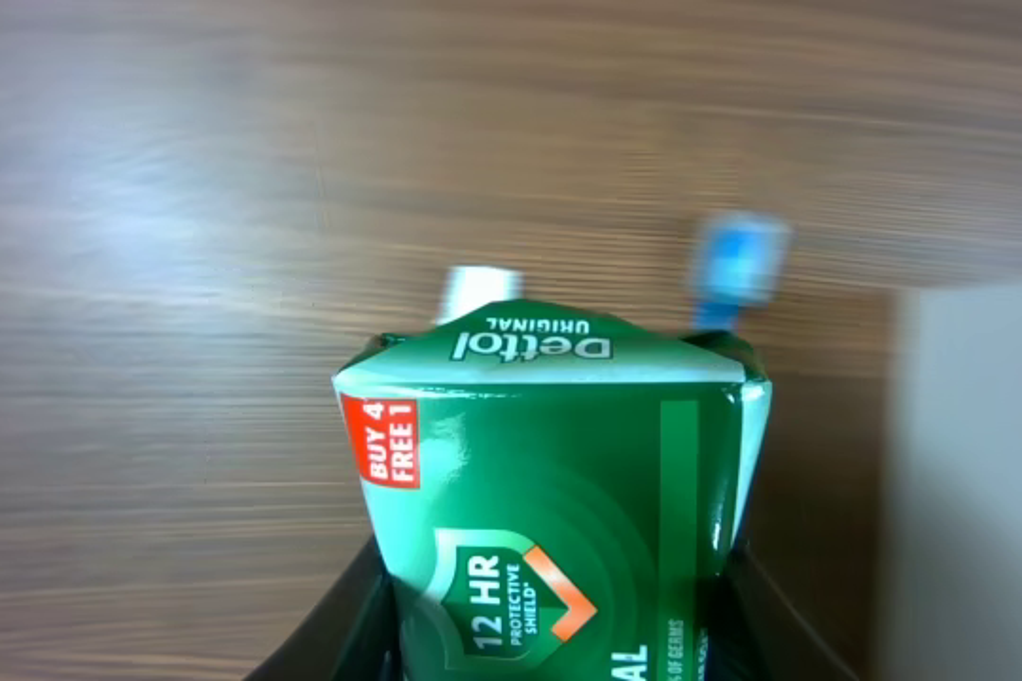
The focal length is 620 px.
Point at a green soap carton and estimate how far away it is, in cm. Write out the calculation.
Position in the image: (553, 428)
Opposite edges: (364, 490), (746, 490)
Apparent span = 746 - 364 = 382 px
Real span: about 4.3 cm
Depth = focal length * real span / apparent span = 620 * 4.3 / 382 = 7.0 cm
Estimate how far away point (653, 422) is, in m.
0.065
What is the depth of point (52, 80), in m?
0.214
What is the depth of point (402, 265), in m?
0.233
